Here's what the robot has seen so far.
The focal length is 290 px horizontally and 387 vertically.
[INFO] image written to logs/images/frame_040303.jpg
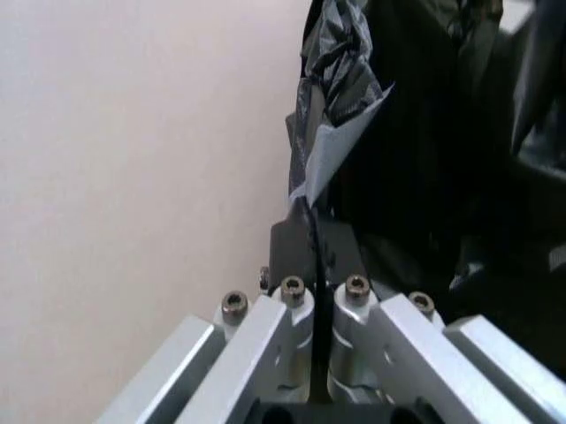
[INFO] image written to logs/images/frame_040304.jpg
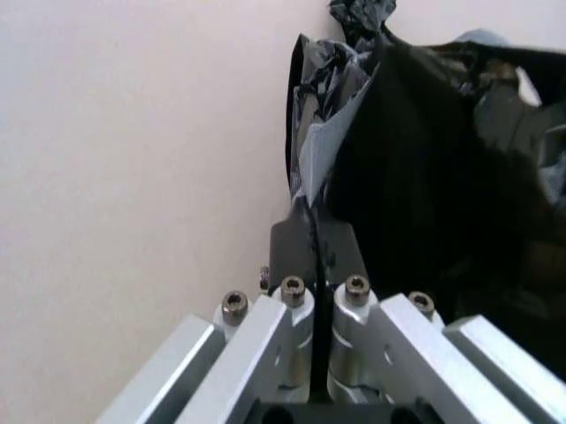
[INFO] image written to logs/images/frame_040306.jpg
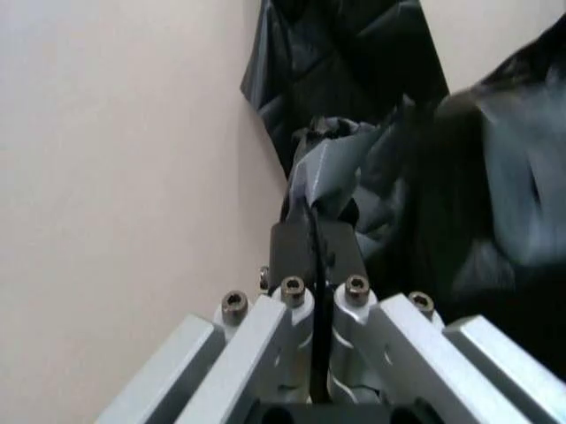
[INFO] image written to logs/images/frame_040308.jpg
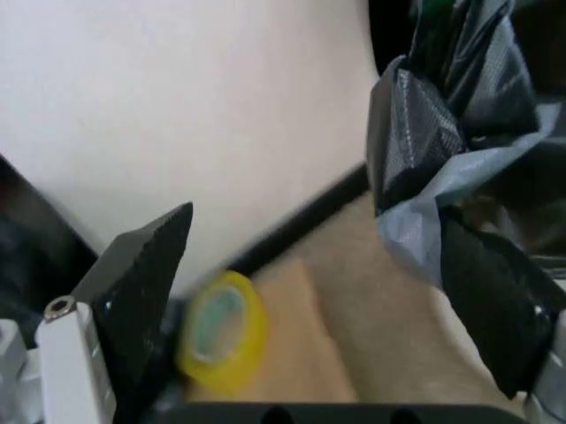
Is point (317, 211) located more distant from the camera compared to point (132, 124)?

Yes.

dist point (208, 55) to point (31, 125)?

They're about 219 mm apart.

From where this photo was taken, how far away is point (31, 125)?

Around 336 mm.

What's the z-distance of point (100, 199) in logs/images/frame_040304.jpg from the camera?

Around 280 mm.

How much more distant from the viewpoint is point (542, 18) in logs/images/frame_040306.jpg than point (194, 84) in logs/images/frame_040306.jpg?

161 mm behind.

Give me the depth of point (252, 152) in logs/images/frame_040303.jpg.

331 mm, roughly.

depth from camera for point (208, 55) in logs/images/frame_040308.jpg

I'd say 360 mm.

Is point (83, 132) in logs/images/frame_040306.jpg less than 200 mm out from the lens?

No.

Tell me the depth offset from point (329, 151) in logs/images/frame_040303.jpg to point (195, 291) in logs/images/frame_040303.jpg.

I'd say 202 mm.

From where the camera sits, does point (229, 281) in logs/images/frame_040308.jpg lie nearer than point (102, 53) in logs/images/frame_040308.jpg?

No.

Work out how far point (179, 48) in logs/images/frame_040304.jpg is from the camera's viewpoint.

299 mm.

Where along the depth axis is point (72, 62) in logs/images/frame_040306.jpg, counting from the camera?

Around 352 mm.

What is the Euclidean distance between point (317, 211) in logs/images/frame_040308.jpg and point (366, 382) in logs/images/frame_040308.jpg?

About 229 mm, straight-line.

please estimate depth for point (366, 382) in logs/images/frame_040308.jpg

The camera is 363 mm from point (366, 382) in logs/images/frame_040308.jpg.

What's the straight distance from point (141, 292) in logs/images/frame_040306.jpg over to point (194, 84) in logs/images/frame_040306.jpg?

Straight line: 224 mm.

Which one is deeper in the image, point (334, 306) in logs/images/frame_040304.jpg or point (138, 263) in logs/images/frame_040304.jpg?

Looks like point (138, 263) in logs/images/frame_040304.jpg.

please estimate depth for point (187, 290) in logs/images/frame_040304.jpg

Point (187, 290) in logs/images/frame_040304.jpg sits about 309 mm away.

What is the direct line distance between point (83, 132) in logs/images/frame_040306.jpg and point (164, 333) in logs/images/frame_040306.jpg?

My estimate is 222 mm.

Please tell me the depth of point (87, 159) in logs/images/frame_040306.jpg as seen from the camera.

Roughly 361 mm.

